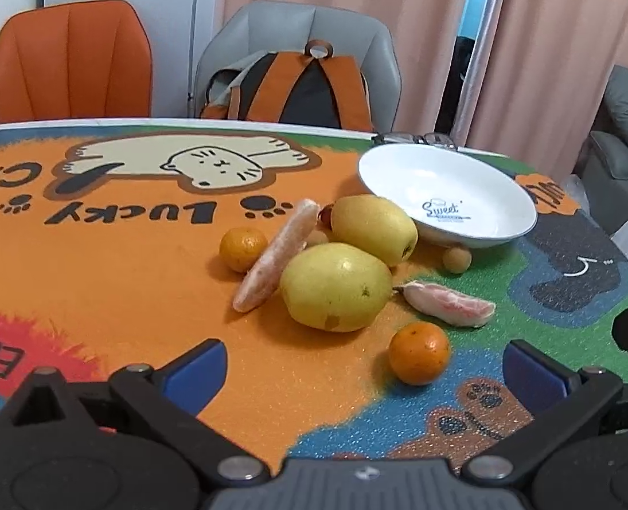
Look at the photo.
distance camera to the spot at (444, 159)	51 cm
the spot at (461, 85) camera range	171 cm
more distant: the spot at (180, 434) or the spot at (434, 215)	The spot at (434, 215)
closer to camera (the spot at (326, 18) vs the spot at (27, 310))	The spot at (27, 310)
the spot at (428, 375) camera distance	26 cm
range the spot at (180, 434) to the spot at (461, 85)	194 cm
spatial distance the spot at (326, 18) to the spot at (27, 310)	91 cm
